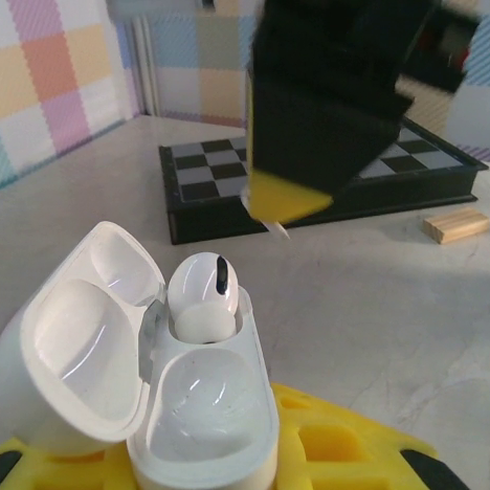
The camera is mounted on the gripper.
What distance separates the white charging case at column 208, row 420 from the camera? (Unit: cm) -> Approximately 6.0 centimetres
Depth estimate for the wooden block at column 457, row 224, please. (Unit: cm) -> Approximately 41.3 centimetres
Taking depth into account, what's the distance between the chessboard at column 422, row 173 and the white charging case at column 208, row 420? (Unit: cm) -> Approximately 46.7 centimetres
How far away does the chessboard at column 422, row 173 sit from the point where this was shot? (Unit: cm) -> Approximately 44.7 centimetres
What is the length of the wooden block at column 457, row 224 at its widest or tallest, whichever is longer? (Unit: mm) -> Approximately 64 millimetres
